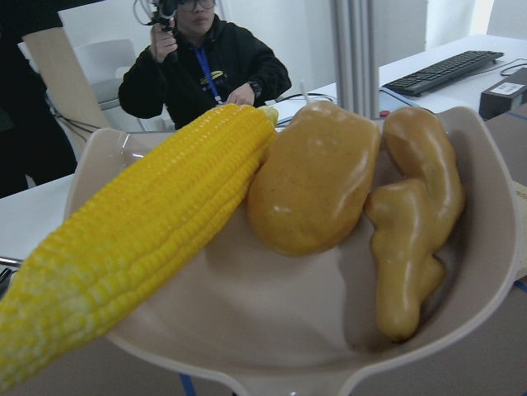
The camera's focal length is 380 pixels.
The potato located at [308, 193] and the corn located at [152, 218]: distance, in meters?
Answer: ~0.073 meters
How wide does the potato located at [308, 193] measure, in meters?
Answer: Just about 0.052 meters.
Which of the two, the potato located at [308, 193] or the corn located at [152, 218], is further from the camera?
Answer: The potato is more distant.
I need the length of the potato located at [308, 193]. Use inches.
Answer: It's 3.2 inches long.
